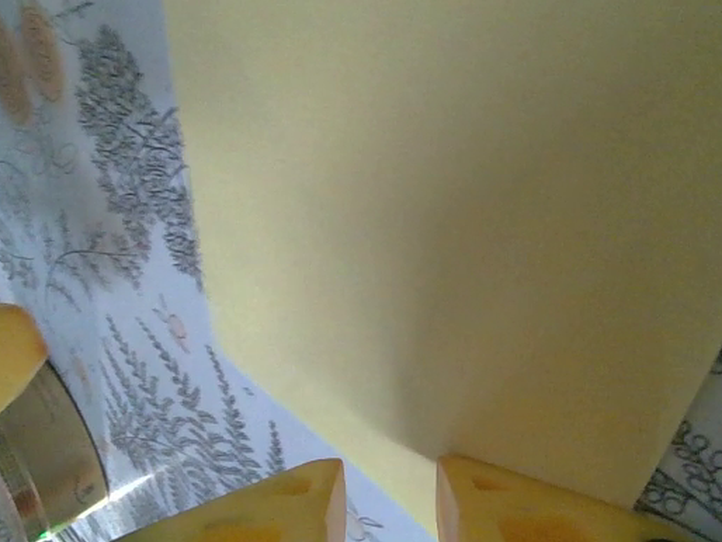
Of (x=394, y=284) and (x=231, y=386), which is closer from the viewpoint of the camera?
(x=394, y=284)

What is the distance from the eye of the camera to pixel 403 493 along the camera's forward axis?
106 millimetres

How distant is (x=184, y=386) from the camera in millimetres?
170

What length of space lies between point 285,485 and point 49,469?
0.811 ft

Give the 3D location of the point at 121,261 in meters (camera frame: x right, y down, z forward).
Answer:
(-0.074, -0.003, 0.173)

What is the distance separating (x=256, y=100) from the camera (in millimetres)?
99

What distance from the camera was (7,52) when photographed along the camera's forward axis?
0.185 meters

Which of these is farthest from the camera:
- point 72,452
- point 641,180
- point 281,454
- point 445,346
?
point 72,452

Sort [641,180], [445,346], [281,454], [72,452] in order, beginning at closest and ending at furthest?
[641,180] → [445,346] → [281,454] → [72,452]

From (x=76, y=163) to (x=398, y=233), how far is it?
132mm

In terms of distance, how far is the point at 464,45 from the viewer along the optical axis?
66 millimetres

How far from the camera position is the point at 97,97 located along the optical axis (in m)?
0.146

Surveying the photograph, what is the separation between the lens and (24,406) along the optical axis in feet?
0.899

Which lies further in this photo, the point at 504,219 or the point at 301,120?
the point at 301,120

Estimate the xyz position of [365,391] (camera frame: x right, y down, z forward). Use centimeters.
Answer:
(0.1, 2.3, 10.4)

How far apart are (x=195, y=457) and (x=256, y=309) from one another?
0.086 metres

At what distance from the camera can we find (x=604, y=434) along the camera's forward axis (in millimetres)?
70

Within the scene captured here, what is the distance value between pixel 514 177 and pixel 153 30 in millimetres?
88

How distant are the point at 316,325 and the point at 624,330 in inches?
2.36

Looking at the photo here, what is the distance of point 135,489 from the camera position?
25.7cm

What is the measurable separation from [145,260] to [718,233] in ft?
0.472

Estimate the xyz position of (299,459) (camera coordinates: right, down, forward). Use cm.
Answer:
(-1.5, 4.5, 13.2)

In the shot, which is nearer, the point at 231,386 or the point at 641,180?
the point at 641,180
